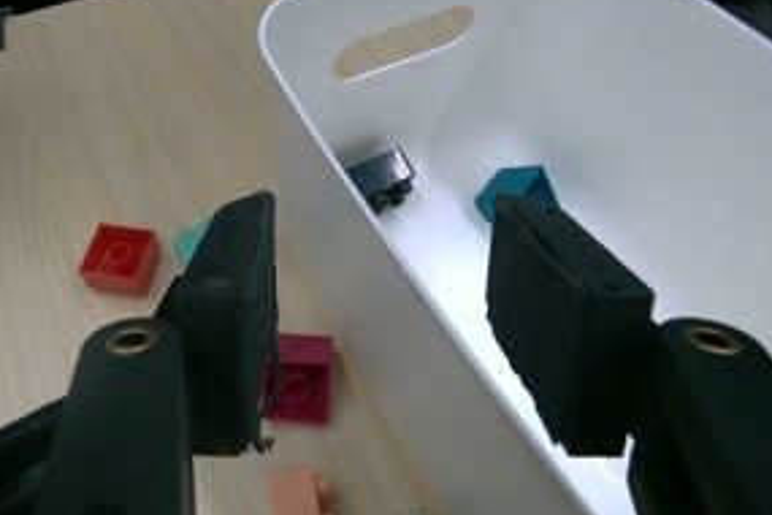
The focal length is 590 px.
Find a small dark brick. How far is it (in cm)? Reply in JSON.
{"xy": [383, 174], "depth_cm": 33.0}
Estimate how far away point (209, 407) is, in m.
0.074
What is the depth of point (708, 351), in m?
0.065
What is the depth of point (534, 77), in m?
0.334
